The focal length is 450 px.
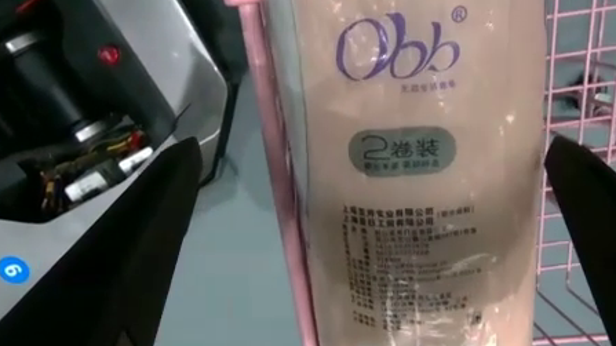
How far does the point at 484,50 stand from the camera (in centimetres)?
10.2

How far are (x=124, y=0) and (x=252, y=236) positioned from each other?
457mm

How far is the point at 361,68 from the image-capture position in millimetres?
105

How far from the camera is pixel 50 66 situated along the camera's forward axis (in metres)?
0.645

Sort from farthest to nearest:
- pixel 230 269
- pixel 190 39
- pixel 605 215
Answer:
pixel 230 269, pixel 190 39, pixel 605 215

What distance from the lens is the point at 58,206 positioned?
29.47 inches

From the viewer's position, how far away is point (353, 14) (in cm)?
10.1

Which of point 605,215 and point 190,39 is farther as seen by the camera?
point 190,39

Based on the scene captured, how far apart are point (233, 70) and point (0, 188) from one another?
464 mm

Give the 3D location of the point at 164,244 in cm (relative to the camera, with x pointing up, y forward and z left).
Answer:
(-1.6, 10.3, 3.2)

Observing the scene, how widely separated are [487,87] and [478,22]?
15mm

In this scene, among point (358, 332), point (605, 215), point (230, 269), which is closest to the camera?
point (605, 215)

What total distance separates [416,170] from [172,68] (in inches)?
23.08

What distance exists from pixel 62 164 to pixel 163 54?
0.308 metres

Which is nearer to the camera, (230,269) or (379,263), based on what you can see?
(379,263)

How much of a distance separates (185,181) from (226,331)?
3.094 ft

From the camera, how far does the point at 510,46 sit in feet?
0.339

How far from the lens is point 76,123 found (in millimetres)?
685

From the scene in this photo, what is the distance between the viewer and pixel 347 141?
11.2 cm

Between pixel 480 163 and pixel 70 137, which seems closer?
pixel 480 163

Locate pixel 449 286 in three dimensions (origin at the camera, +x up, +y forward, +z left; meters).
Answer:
(-0.032, 0.124, -0.039)

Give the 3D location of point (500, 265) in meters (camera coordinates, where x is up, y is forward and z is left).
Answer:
(-0.026, 0.125, -0.054)

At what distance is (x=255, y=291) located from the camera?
929 millimetres
